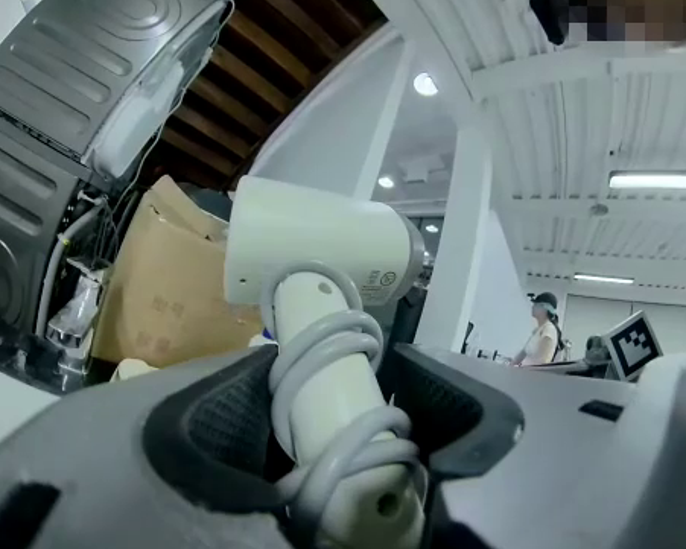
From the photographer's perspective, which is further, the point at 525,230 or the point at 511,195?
the point at 525,230

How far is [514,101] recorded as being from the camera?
129.9cm

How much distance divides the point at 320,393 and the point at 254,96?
197.6 cm

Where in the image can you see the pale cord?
[324,350]

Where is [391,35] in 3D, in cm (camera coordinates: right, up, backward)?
(38.3, 170.1, -110.3)

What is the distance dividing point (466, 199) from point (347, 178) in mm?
964

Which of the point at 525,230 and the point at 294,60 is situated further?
the point at 525,230

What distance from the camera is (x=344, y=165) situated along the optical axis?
3.233ft

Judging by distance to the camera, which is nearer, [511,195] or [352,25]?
[352,25]

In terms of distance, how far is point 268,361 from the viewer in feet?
0.329

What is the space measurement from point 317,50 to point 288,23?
0.909 ft

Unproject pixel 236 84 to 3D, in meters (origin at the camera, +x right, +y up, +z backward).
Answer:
(-0.790, 1.376, -1.229)

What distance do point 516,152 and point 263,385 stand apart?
2.817 m

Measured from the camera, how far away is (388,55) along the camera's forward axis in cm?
106.8

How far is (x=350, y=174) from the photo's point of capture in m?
0.931

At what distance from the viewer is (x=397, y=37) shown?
1.065 metres

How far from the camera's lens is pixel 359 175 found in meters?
0.881

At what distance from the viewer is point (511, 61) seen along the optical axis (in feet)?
3.262
